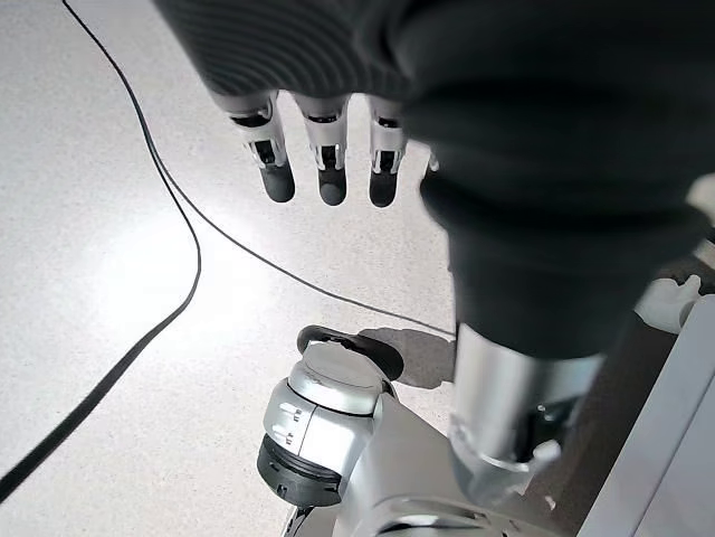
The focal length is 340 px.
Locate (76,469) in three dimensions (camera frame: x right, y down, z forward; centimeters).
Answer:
(-45.7, 29.1, 57.1)

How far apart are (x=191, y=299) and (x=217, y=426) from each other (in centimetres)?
22.4

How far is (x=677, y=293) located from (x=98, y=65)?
1.074 meters

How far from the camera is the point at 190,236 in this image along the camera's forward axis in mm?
597

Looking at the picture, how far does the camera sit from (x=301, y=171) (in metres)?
0.625

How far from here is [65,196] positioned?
580 mm

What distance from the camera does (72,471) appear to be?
570 mm

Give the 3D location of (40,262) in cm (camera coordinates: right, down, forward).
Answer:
(-51.8, -5.3, 57.5)

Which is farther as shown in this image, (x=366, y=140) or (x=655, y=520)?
(x=366, y=140)

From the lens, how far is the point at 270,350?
60.4cm

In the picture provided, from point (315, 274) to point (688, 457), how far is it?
58.9 cm

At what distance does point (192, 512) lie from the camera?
1.898ft

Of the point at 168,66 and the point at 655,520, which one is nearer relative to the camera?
the point at 655,520

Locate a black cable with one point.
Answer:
(198, 256)

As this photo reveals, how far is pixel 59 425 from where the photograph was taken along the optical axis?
571mm

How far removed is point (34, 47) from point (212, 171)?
365 millimetres

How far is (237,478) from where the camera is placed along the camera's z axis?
1.924 ft
